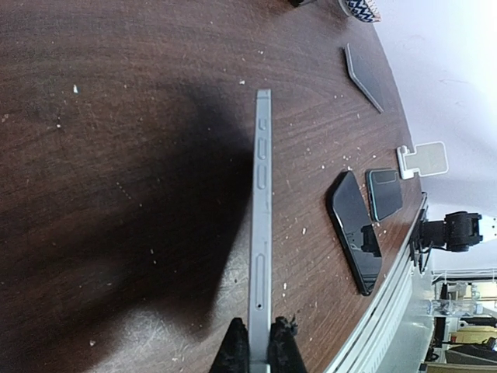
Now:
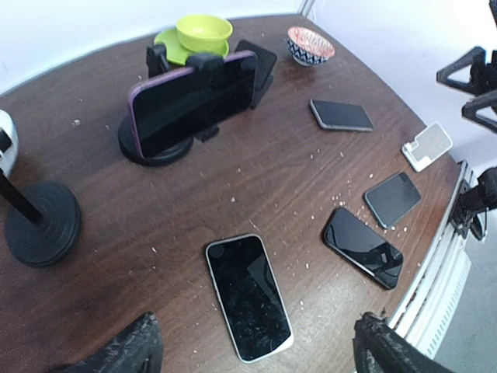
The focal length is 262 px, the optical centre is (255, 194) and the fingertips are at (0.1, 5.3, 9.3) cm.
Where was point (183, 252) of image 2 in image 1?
[130, 122]
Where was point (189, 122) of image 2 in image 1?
out of view
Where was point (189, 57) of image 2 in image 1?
out of view
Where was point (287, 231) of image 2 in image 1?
[295, 168]
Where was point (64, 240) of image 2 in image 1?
out of view
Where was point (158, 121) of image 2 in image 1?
out of view
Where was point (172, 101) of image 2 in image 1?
out of view
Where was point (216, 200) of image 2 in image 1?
[219, 67]
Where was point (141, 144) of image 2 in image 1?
out of view
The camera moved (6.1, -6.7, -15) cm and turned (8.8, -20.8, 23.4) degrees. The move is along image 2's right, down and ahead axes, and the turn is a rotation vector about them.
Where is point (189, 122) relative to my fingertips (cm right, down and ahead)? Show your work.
Match in image 1: out of view, so can't triangulate
Estimated depth ~ 23.1 cm
Right of the camera ~ -6.2 cm
Down from the camera ~ -6.7 cm
Offset = (right, down, depth) - fingertips = (-6.2, -6.7, 23.1) - (0.1, 5.3, 9.3) = (-6.3, -12.0, 13.8) cm
Between the fingers? no
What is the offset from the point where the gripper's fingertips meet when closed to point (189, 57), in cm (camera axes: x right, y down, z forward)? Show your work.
Match in image 1: out of view, so can't triangulate
Estimated depth ~ 19.9 cm
Right of the camera ~ -5.7 cm
Down from the camera ~ -11.8 cm
Offset = (right, down, depth) - fingertips = (-5.7, -11.8, 19.9) - (0.1, 5.3, 9.3) = (-5.8, -17.1, 10.6) cm
Between the fingers? no
